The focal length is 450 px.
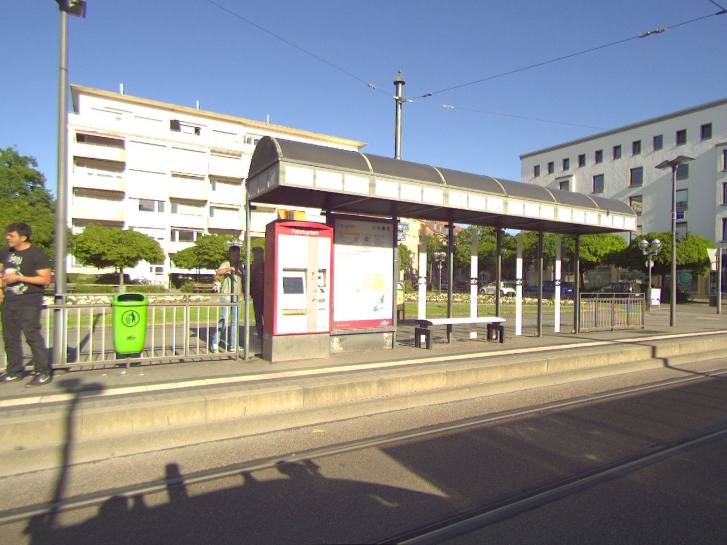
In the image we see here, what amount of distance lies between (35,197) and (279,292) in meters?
79.9

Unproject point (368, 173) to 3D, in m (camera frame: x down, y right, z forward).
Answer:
(-1.29, 0.07, 6.07)

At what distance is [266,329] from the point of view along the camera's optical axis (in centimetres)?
638

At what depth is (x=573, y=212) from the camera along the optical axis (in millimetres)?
8355

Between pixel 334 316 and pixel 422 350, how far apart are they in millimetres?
1496

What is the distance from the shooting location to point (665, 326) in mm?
11866

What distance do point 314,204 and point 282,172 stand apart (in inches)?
66.8

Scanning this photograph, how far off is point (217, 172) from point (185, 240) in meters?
8.15

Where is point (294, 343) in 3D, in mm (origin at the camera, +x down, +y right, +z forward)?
(973, -987, 6416)

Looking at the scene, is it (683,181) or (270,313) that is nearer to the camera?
(270,313)

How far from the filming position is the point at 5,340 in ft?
16.0

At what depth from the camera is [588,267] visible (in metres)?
52.6

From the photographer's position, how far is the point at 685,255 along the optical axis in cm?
3475

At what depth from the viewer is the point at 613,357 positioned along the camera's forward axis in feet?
25.5

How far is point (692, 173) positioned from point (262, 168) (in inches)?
2001

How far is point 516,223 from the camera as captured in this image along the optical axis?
377 inches

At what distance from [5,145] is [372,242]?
3066 inches

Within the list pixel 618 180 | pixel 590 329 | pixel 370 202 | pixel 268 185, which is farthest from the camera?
pixel 618 180

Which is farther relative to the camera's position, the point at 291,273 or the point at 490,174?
the point at 490,174

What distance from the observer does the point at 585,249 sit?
4007 cm

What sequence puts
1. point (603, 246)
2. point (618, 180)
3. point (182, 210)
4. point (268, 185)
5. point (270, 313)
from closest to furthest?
point (268, 185) → point (270, 313) → point (603, 246) → point (618, 180) → point (182, 210)

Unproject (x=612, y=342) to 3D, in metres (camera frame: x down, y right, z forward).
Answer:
(1.23, 4.55, 8.19)

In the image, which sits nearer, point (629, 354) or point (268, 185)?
point (268, 185)
